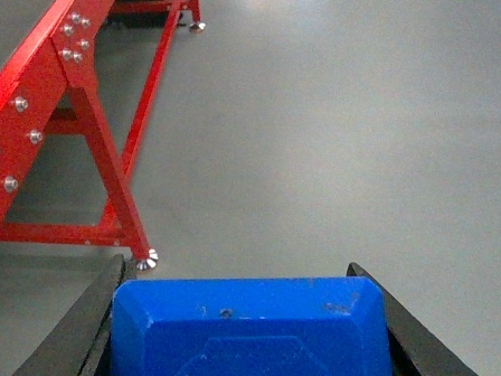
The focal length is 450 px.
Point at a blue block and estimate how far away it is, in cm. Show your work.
Pixel: (224, 347)
Edge pixels: (112, 347), (387, 347)
Apparent size = 387 - 112 = 275 px
True size ≈ 4.2 cm
Depth = focal length · true size / apparent size = 450 · 4.2 / 275 = 6.9 cm
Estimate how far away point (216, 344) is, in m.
0.07
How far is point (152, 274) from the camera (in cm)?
125.9
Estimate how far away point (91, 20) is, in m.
0.82
